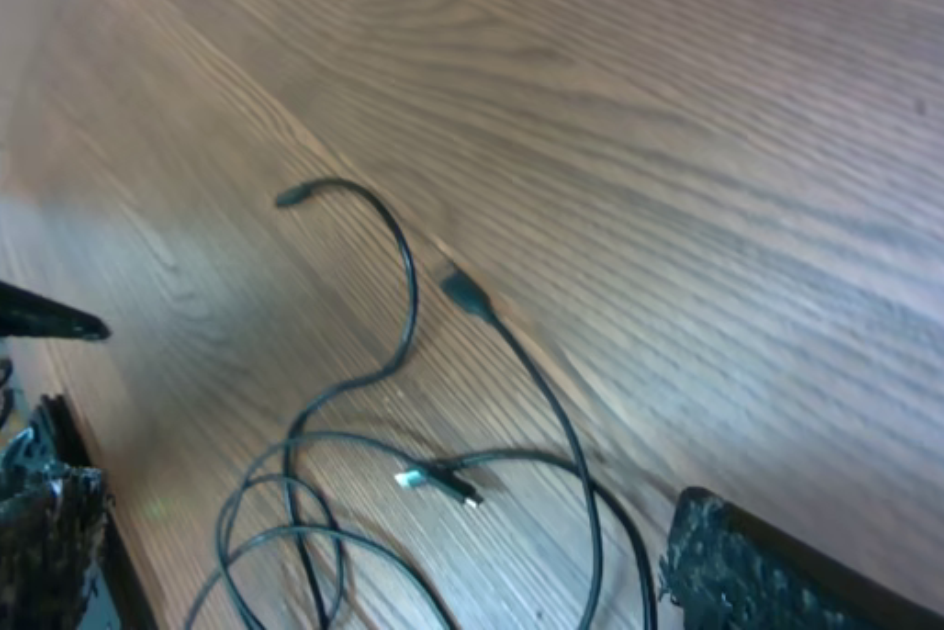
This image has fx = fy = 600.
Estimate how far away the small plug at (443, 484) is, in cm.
33.4
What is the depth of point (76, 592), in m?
0.086
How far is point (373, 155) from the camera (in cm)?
38.8
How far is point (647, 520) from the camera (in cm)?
26.1
